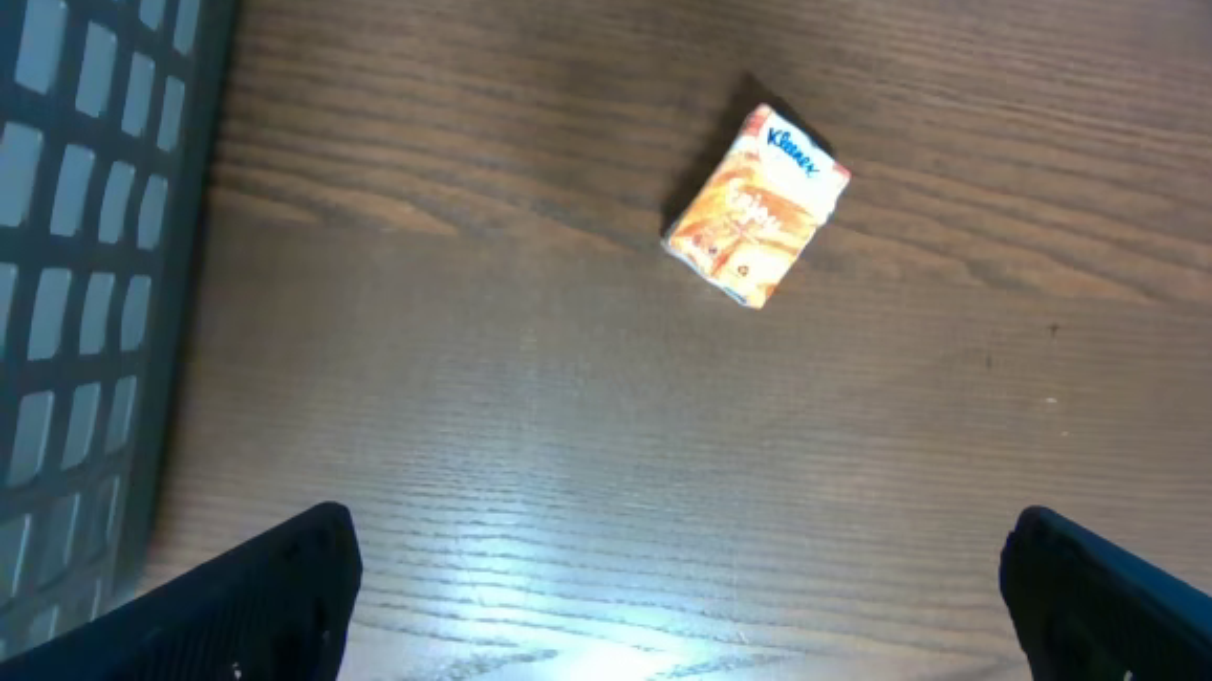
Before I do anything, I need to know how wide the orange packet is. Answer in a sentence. It measures about 50 mm.
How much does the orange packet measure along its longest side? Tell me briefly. 74 mm.
